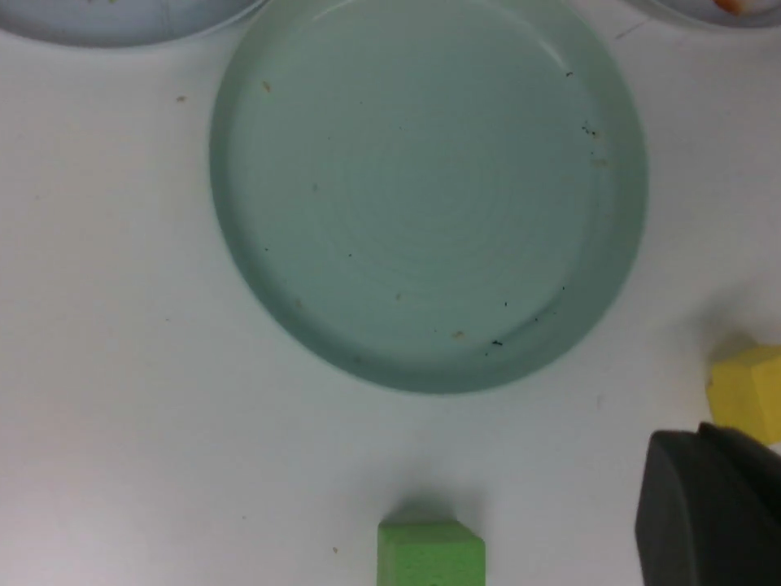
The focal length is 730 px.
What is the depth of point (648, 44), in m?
0.366
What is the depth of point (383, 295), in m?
0.308
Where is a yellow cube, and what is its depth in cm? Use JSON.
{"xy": [769, 390], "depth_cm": 31.4}
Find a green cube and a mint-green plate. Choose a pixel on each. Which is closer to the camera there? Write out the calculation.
Green cube: pixel (432, 553), depth ≈ 27.3 cm
Mint-green plate: pixel (428, 188), depth ≈ 32.4 cm
Comparison: 27.3 < 32.4
Answer: green cube
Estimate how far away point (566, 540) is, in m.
0.320
